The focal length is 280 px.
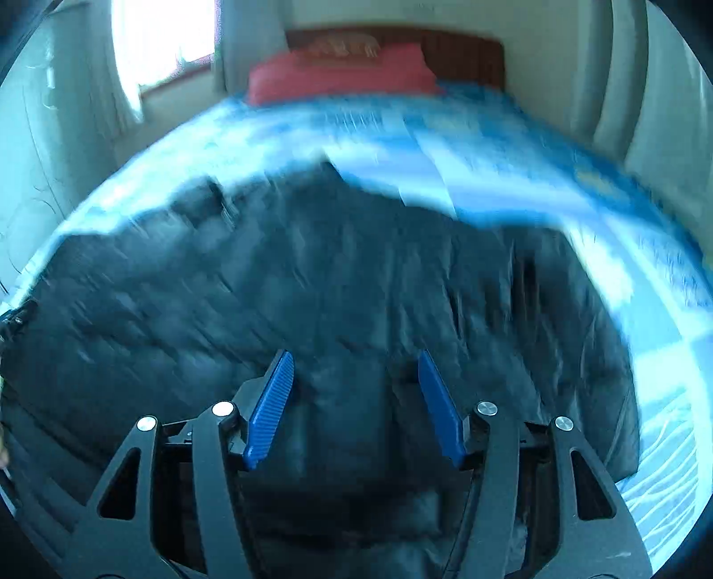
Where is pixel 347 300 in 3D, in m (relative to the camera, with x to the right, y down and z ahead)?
(-0.005, 0.007, 0.168)

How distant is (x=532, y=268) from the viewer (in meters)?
0.170

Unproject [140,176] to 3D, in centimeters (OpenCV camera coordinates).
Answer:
(-50.3, -26.2, 45.2)

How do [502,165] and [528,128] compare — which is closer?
[502,165]

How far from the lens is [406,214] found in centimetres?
22.1

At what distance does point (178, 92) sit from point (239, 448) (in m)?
2.001

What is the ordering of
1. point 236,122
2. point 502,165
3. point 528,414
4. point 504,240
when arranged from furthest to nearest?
point 236,122, point 502,165, point 504,240, point 528,414

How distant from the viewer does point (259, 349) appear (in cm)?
14.8

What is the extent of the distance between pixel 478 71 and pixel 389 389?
1582 millimetres

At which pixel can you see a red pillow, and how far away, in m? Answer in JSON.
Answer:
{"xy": [339, 76], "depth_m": 0.831}

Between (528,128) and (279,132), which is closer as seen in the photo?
(279,132)

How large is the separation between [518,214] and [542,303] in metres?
0.135

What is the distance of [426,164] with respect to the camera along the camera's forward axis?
0.326 metres

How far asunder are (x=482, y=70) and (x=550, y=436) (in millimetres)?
1613

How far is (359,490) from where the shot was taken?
97mm

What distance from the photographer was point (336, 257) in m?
0.192

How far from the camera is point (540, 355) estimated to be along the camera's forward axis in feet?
0.436

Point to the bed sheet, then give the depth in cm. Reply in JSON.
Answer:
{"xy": [512, 179], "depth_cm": 30.4}

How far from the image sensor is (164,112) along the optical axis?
1.203 metres

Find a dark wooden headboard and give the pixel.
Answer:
[469,52]
